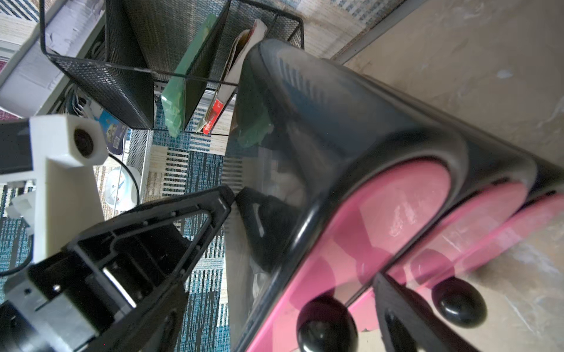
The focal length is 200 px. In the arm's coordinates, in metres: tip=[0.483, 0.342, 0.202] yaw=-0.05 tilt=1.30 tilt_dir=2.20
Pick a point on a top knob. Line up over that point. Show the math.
Top knob: at (327, 329)
Where the gripper would land: (312, 285)
Error right in the image ≈ 0.003 m
Error up in the image ≈ -0.018 m
Image right, in the arm's axes = (cos(yaw), sin(yaw)) = (cos(-0.05), sin(-0.05)) = (0.999, -0.050)
Image up, in the arm's axes = (-sin(yaw), cos(yaw)) = (0.050, 0.999)
Move = error right · image right + error up · image up = 0.003 · (0.999, -0.050) + (-0.018) · (0.050, 0.999) = (0.002, -0.018) m
New position = tip + move = (0.483, 0.342) + (0.002, -0.018) = (0.485, 0.324) m
Length of the move = √(0.002² + (-0.018)²) = 0.018 m
Lined up before moving (within 0.02 m)? 0.018 < 0.02, so yes
